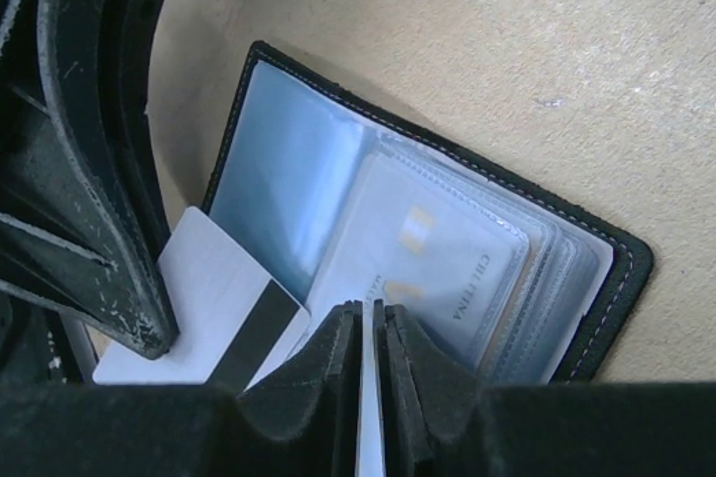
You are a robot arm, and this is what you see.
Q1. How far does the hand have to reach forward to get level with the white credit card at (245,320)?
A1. 28 mm

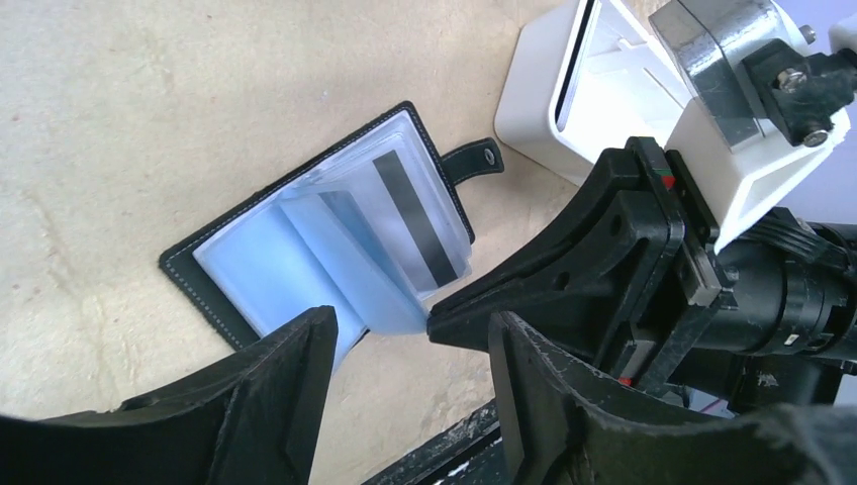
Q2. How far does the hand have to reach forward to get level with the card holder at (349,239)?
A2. 68 mm

